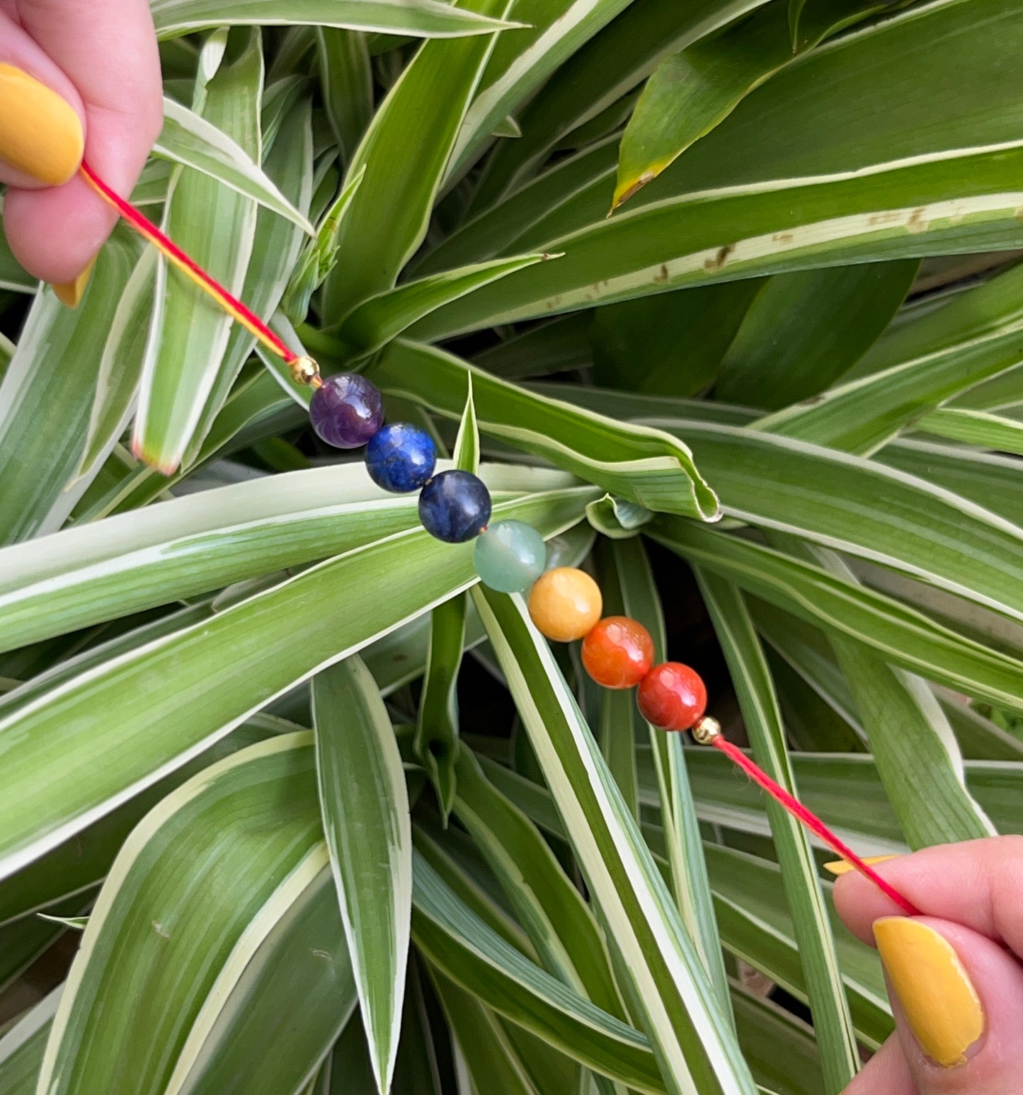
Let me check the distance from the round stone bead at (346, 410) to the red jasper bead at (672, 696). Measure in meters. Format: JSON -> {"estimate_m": 0.048}
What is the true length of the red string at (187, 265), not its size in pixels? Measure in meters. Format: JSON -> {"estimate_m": 0.029}
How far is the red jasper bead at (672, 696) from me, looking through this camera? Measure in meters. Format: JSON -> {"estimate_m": 0.136}
